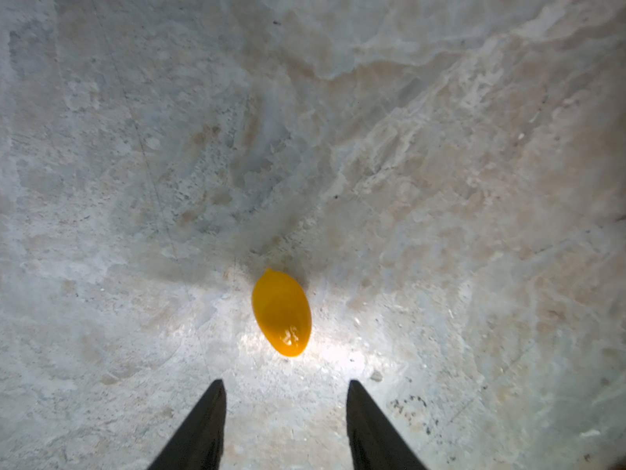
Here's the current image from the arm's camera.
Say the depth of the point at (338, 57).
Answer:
10.9 cm
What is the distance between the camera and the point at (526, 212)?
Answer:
13.3 cm
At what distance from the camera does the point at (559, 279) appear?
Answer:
14.3 cm
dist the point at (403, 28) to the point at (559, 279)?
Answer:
13.3 cm
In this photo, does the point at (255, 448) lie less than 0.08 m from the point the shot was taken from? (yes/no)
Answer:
no
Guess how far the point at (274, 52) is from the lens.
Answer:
10.6 cm
